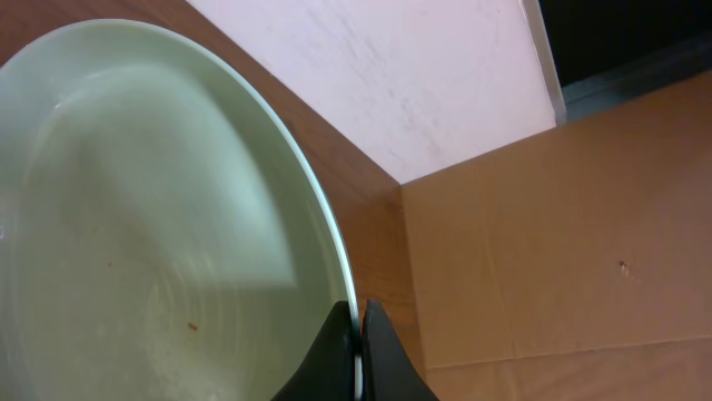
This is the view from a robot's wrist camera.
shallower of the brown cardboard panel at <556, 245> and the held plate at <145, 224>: held plate
